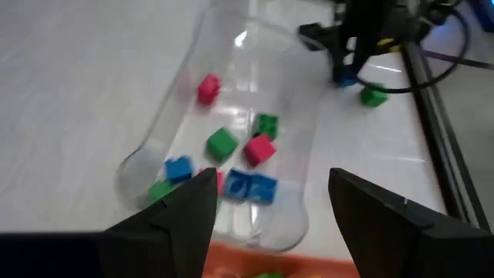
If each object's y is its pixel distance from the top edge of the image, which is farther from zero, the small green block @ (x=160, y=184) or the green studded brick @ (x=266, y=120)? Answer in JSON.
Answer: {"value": "the small green block"}
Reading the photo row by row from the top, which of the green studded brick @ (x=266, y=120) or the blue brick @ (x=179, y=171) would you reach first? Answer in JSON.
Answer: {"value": "the green studded brick"}
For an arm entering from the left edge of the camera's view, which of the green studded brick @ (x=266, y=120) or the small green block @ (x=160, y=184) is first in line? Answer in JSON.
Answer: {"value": "the small green block"}
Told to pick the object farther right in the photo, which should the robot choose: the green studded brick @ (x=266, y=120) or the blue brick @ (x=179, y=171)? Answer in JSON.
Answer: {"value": "the green studded brick"}
